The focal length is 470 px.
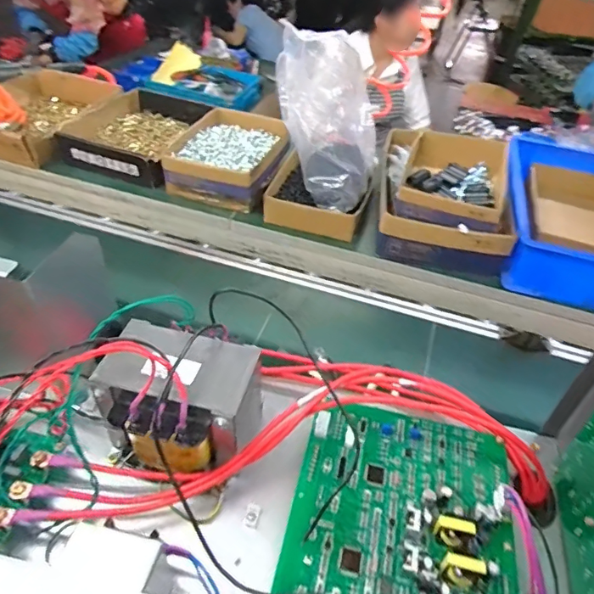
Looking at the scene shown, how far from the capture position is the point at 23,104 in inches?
34.55

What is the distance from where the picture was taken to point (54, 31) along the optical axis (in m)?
2.306

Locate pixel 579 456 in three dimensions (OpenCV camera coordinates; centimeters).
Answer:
(23.5, 13.0, 38.9)

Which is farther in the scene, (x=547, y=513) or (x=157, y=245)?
(x=157, y=245)

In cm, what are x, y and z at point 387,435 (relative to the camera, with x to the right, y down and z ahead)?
(8.3, 12.0, 43.2)

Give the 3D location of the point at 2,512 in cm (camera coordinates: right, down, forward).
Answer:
(-20.7, 14.9, 37.6)

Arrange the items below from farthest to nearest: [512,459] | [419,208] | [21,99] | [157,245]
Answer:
1. [157,245]
2. [21,99]
3. [419,208]
4. [512,459]

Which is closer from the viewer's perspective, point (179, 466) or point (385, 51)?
point (179, 466)

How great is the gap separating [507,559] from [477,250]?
0.343 m

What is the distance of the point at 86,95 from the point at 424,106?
1.390 meters

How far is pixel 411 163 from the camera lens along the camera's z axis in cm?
69.7

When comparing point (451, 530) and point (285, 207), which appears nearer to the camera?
point (451, 530)

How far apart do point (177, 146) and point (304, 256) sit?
25.0 cm

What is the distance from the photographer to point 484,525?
369 mm

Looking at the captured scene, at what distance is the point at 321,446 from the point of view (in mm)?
422

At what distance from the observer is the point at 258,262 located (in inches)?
49.16

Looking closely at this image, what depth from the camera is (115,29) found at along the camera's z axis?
2239mm

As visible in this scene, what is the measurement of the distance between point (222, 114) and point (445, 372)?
0.768 m

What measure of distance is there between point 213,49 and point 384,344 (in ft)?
5.693

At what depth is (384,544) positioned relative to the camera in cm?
37.3

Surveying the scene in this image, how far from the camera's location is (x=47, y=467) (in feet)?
1.329

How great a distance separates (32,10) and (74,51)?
34.1cm

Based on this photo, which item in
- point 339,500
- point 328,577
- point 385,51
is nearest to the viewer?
point 328,577
